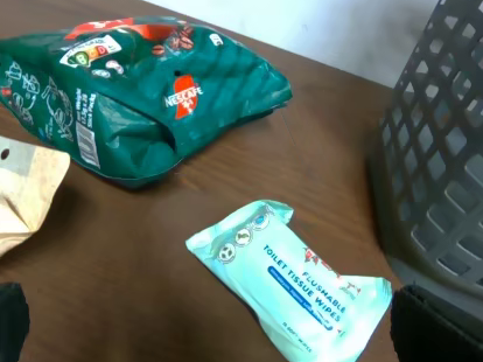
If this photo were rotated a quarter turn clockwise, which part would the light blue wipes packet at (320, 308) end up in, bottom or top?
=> Bottom.
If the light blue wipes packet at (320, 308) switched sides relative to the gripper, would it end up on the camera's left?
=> Yes.
